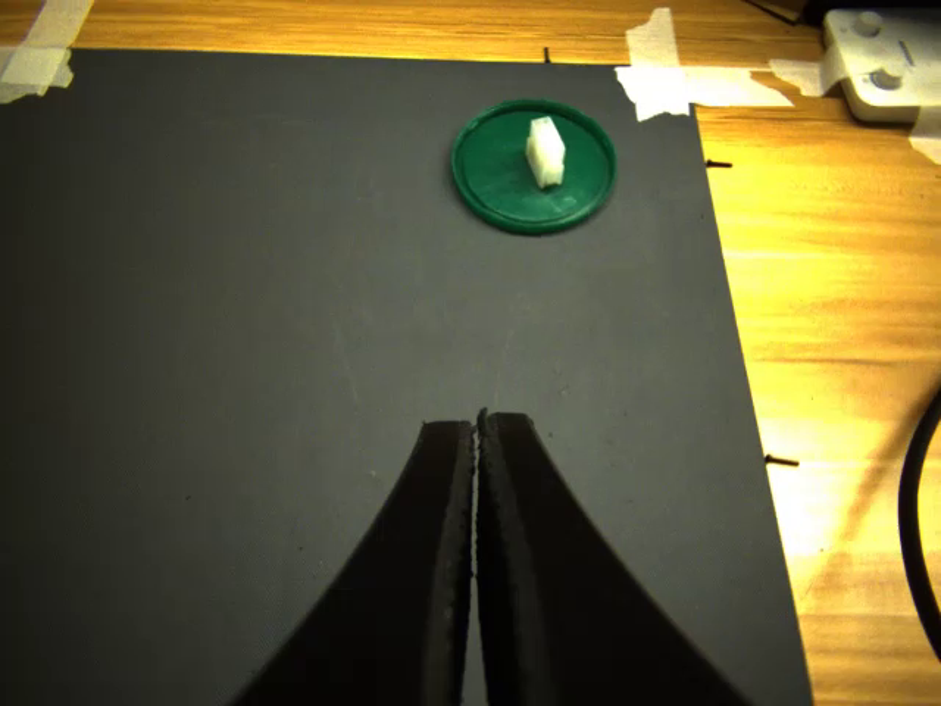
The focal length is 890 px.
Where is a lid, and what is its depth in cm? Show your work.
Location: (493, 166)
Endpoints: (452, 166), (615, 166)
Span in pixels = 615 - 452 = 163 px
Actual span: about 7.4 cm
Depth = focal length * actual span / span in pixels = 890 * 7.4 / 163 = 40.4 cm
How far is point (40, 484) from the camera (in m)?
0.32
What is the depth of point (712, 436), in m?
0.35
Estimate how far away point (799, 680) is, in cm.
30.8
